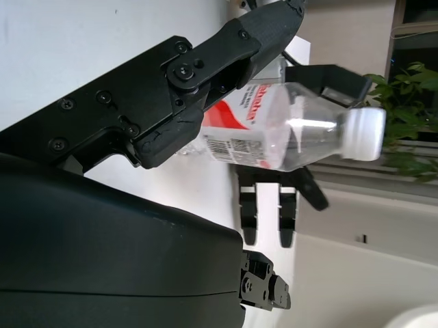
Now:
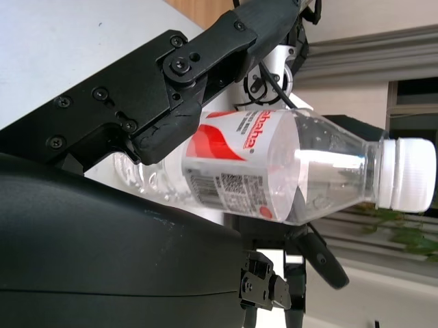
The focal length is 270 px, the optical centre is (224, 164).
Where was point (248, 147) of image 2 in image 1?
[250, 119]
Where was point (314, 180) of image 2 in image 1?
[299, 141]
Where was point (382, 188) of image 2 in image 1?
[346, 146]
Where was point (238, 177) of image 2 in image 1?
[243, 141]
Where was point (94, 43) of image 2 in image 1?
[115, 32]
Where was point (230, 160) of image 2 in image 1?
[236, 129]
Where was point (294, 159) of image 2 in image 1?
[285, 127]
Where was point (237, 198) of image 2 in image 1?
[243, 155]
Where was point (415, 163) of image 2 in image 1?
[368, 129]
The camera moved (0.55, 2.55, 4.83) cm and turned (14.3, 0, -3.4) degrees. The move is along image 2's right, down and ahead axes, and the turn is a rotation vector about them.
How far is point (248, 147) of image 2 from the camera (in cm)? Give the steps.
Match in image 1: (250, 119)
Lens distortion: small
Without the rotation = (250, 119) rotated by (-14.3, 0, 3.4) degrees = (250, 188)
Shift in y = 188 - 147 = 41 px
Pixels from centre = 188 - 164 = 24 px
Depth = (focal length * move down - pixels from centre * move ahead) / shift = (270 * 2.55 - 24 * 4.83) / 41 = (688.5 - 115.92) / 41 = 572.58 / 41 = 14.0 cm
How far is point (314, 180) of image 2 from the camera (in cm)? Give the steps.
Match in image 1: (299, 141)
Lens distortion: small
Without the rotation = (299, 141) rotated by (-14.3, 0, 3.4) degrees = (299, 213)
Shift in y = 213 - 180 = 33 px
Pixels from centre = 213 - 164 = 49 px
Depth = (focal length * move down - pixels from centre * move ahead) / shift = (270 * 2.55 - 49 * 4.83) / 33 = (688.5 - 236.67) / 33 = 451.83 / 33 = 13.7 cm
